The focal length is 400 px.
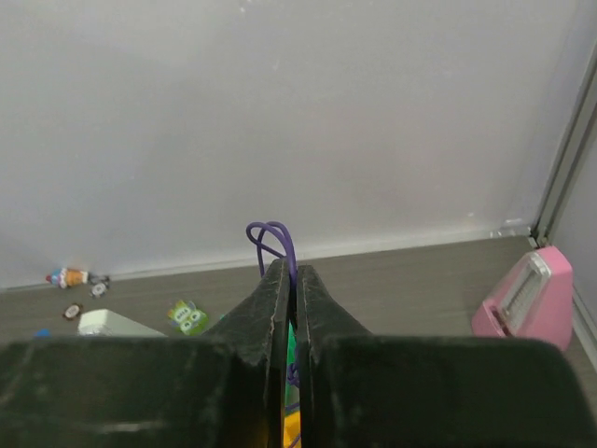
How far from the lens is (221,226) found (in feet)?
2.507

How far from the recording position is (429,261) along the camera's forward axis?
73.6 centimetres

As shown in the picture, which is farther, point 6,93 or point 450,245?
point 450,245

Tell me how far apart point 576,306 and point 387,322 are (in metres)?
0.305

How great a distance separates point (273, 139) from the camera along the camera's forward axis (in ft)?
2.052

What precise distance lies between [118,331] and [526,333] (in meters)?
0.550

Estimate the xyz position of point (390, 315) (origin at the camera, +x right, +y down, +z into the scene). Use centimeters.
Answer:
(15.4, 15.4, 67.6)

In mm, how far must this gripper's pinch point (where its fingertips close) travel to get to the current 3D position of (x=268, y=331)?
67

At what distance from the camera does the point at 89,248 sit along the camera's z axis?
0.811m

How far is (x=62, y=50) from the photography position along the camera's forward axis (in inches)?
20.60

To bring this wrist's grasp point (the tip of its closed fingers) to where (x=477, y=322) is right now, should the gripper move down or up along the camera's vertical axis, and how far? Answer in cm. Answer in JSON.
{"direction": "down", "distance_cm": 13.5}

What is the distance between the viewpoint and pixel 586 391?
1.784ft

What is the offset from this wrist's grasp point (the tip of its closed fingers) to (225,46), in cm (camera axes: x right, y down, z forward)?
(-9.2, -24.7, 37.1)

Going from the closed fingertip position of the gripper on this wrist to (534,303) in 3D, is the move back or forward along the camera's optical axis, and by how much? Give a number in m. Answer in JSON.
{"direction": "forward", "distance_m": 0.347}

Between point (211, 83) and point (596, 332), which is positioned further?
point (596, 332)

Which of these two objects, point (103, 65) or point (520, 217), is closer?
point (103, 65)

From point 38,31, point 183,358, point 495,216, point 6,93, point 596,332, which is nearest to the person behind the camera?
point 183,358

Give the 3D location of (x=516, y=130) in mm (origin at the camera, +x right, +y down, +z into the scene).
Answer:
(333, -144, 612)

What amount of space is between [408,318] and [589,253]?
302 millimetres

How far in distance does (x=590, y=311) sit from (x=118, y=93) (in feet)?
2.616

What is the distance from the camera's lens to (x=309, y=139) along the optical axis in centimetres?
62.6

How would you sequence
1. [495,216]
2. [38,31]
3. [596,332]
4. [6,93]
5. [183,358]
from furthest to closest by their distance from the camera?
[495,216] → [596,332] → [6,93] → [38,31] → [183,358]

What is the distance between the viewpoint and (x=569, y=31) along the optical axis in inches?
19.84

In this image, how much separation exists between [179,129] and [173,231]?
23.6 centimetres

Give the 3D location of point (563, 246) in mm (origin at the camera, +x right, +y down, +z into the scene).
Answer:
(468, 40, 702)

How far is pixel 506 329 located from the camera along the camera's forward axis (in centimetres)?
56.0

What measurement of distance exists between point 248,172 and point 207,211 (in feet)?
0.406
